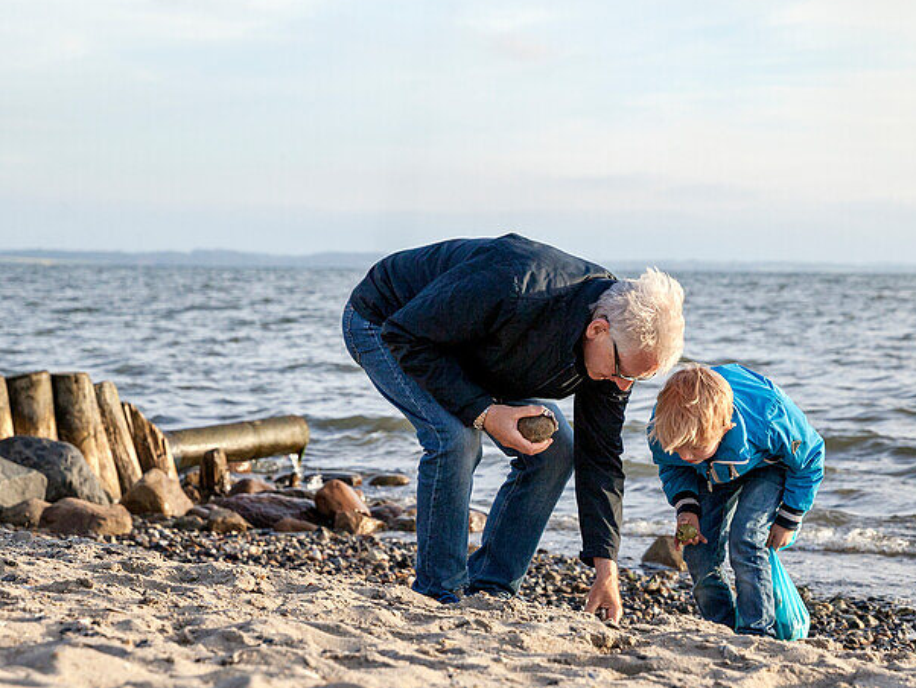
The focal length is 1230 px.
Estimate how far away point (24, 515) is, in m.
7.719
